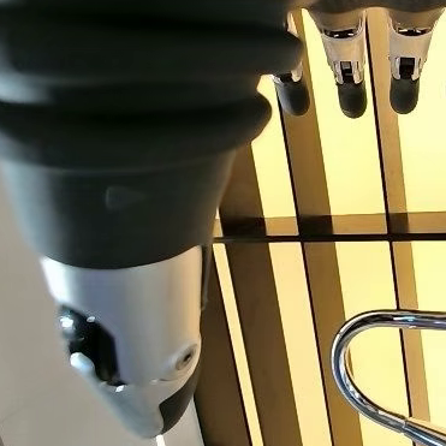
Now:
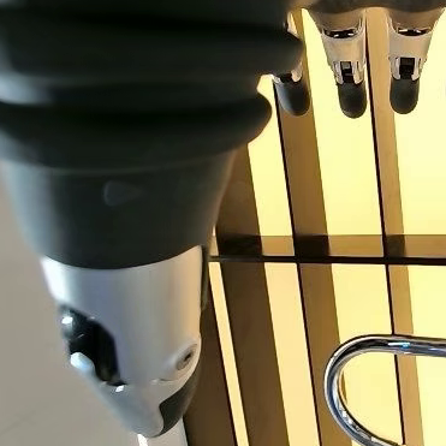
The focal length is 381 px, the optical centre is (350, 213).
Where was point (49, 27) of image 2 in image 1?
on the gripper
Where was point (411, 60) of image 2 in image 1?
on the gripper
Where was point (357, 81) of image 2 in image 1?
on the gripper
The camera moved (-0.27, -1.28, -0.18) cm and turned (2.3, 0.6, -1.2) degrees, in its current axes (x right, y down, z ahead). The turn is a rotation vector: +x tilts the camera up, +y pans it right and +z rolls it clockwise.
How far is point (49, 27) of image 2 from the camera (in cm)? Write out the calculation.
Same point in image 1: it moves with the camera, so can't triangulate
Estimated depth ≈ 4.3 cm
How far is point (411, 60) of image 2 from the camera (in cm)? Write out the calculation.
Same point in image 1: it moves with the camera, so can't triangulate
Estimated depth ≈ 15.2 cm
